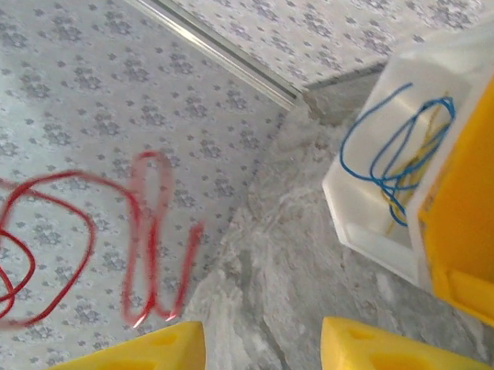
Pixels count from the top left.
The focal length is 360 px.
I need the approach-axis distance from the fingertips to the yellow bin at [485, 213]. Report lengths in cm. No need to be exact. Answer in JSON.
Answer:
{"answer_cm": 13}
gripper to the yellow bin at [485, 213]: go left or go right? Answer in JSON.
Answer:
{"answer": "right"}
